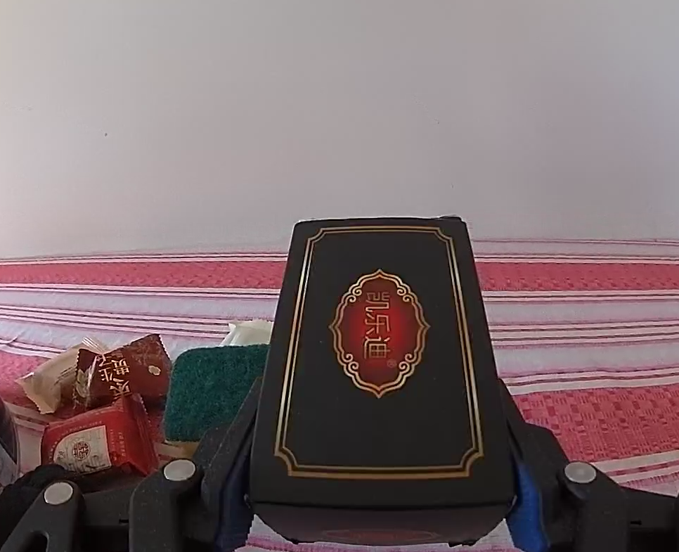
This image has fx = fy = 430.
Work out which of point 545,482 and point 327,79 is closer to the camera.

Point 545,482

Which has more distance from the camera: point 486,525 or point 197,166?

Point 197,166

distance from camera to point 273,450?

3.7 in

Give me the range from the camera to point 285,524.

3.6 in

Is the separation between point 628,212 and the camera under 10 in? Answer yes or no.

No

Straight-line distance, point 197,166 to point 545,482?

16.2 in

